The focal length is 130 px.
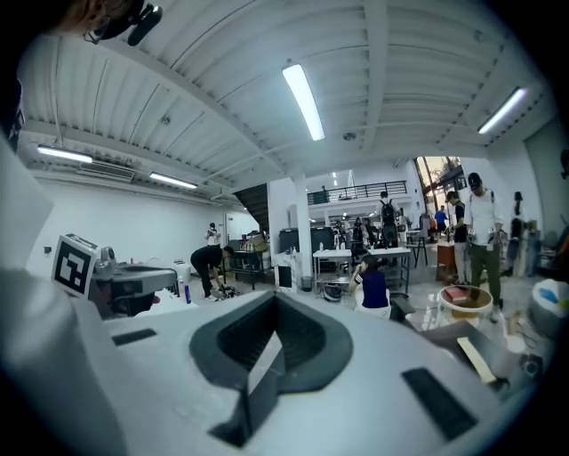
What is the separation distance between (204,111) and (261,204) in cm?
314.8

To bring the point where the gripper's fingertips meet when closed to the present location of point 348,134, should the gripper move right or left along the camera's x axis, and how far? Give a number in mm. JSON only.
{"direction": "right", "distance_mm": 963}

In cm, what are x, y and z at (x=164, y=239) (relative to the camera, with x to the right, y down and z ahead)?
(-314.3, 33.4, 303.7)

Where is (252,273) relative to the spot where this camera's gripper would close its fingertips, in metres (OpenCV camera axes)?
(-0.577, 0.963, 2.684)

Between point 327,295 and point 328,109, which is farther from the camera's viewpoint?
point 327,295

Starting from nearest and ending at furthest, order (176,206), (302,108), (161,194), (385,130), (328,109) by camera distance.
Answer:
1. (302,108)
2. (328,109)
3. (385,130)
4. (161,194)
5. (176,206)

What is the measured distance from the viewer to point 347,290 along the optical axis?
227.9 centimetres

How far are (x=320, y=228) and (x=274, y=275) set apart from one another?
1525mm

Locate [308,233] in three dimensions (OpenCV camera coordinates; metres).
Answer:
(0.636, 0.144, 2.801)

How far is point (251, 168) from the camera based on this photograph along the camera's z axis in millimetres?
3030

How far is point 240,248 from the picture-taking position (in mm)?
3533

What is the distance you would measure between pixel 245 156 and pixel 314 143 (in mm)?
1374

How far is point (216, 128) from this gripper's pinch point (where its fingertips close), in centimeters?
237.9

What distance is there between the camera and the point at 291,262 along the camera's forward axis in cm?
244.5

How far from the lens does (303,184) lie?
2.866 m

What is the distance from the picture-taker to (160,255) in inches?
113.32

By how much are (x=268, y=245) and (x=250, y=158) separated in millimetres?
2399

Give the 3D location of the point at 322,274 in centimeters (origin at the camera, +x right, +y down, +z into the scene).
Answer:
(94.0, 103.7, 274.4)

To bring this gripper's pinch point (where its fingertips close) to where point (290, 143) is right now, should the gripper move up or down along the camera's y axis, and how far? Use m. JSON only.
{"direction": "up", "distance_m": 1.404}

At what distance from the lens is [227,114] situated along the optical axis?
139.1 cm

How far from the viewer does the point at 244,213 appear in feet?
17.744

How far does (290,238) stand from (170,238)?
334.7 cm

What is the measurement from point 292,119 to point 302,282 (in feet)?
9.567

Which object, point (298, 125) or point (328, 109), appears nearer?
point (328, 109)

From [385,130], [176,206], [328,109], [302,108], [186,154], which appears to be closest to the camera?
[302,108]

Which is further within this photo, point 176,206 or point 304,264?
point 176,206

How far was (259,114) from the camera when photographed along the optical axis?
5.009 feet
